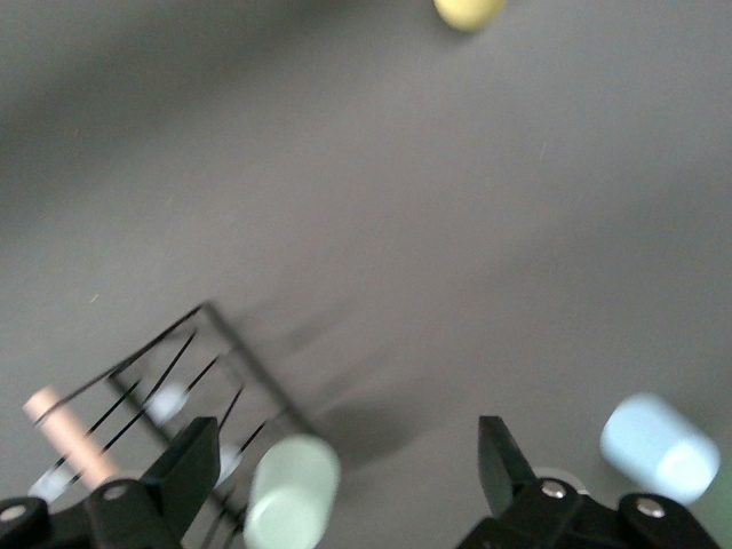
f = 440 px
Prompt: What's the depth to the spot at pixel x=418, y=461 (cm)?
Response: 49.5 cm

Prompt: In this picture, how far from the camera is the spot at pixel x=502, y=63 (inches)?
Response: 17.6 in

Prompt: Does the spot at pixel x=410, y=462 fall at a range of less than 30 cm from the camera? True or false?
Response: false

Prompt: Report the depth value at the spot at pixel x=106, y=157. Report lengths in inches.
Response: 17.3 in

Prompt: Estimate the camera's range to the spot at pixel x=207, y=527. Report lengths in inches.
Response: 19.2 in

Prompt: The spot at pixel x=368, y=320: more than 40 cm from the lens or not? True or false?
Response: true

